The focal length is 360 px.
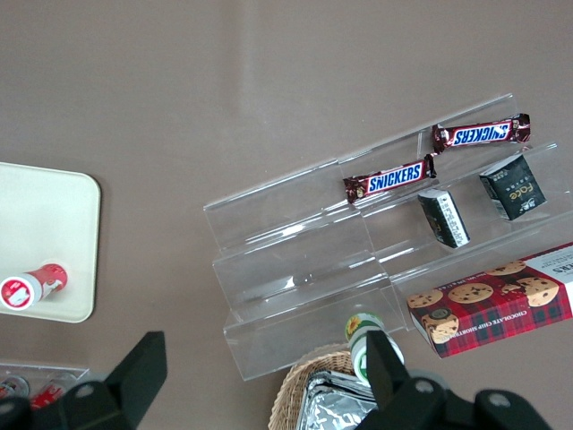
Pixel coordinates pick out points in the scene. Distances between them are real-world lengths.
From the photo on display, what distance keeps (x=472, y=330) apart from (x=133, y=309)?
0.51 meters

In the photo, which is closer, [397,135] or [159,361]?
[159,361]

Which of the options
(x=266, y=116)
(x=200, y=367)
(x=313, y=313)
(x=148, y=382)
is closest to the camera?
(x=148, y=382)

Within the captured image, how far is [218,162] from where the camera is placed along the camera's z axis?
56.6cm

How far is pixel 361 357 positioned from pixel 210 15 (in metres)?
0.52

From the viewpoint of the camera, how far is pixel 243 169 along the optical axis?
566mm

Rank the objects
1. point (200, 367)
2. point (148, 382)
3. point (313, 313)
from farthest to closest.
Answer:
point (200, 367) > point (313, 313) > point (148, 382)

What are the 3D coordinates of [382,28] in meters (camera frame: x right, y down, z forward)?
(0.137, -0.279, 0.540)

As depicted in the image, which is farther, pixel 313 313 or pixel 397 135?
pixel 397 135

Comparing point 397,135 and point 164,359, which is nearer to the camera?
point 164,359

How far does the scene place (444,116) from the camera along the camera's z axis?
1.823ft

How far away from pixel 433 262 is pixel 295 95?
13.37 inches

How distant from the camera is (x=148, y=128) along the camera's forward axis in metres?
0.56

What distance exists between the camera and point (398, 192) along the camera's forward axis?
0.55m

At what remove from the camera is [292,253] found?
56.6 centimetres

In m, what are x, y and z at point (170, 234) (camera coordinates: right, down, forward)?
(-0.198, 0.036, 0.581)

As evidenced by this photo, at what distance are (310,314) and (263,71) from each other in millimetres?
375

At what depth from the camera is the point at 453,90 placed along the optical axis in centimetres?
55.2

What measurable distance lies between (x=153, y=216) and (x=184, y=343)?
221 millimetres

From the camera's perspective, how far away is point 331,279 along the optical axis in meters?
0.55

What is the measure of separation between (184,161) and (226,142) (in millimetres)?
74

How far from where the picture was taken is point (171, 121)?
55.9 centimetres

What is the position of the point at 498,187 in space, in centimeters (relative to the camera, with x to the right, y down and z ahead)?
(27.3, -3.3, 47.2)
